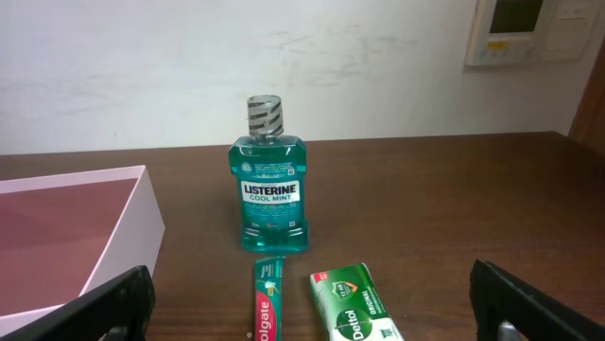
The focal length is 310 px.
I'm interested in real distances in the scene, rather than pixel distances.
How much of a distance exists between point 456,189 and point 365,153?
0.573ft

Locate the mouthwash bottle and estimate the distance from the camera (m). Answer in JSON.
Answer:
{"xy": [269, 180], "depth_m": 0.310}

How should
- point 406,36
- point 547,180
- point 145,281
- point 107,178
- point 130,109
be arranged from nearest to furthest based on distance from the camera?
1. point 145,281
2. point 107,178
3. point 547,180
4. point 406,36
5. point 130,109

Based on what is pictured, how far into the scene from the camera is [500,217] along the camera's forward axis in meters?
0.399

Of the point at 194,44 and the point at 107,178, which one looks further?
the point at 194,44

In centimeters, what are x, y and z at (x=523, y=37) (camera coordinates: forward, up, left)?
(54.0, 23.4, -39.7)

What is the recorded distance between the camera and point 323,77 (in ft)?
1.899

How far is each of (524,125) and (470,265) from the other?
46.9cm

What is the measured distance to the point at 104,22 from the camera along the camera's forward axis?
20.38 inches

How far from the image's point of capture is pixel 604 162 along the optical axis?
1.729 feet

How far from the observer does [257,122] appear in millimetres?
299

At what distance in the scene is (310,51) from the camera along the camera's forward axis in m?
0.555

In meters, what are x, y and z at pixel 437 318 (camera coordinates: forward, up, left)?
(0.275, -0.135, -0.124)

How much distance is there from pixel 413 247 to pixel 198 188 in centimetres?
32.6

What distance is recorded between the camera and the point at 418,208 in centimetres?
42.1

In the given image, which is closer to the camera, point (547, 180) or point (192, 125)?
point (547, 180)

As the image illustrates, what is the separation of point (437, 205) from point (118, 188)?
404 mm

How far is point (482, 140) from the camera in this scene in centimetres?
62.2
